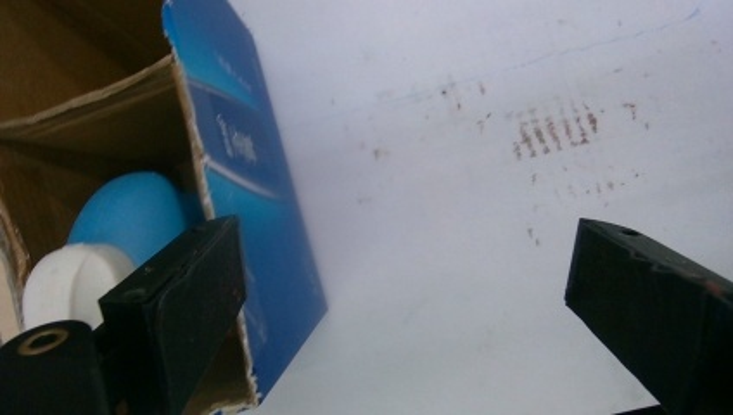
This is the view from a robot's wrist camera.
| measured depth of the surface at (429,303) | 316 mm |
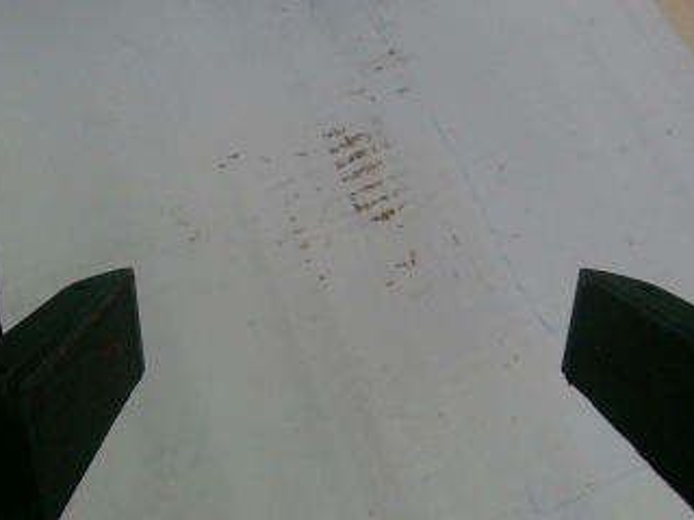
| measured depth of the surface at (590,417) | 284 mm |
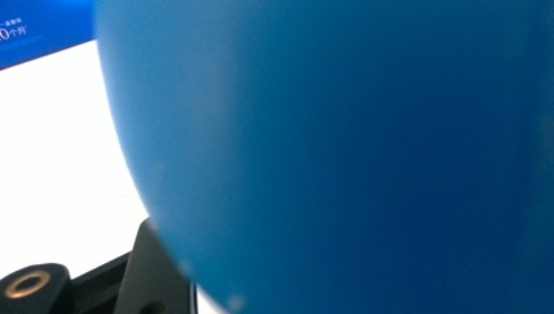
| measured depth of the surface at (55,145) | 225 mm |
